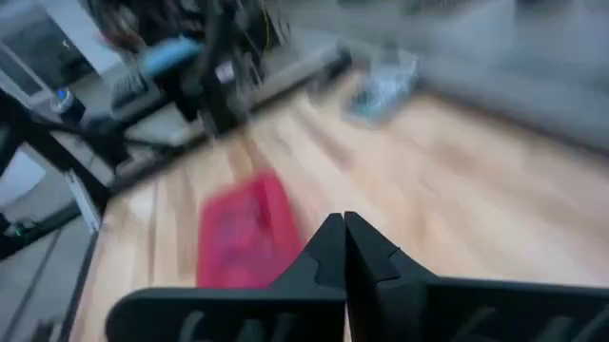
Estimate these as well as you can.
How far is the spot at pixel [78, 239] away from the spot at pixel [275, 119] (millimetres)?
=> 520 mm
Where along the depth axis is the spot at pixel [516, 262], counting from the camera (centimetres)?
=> 31.2 cm
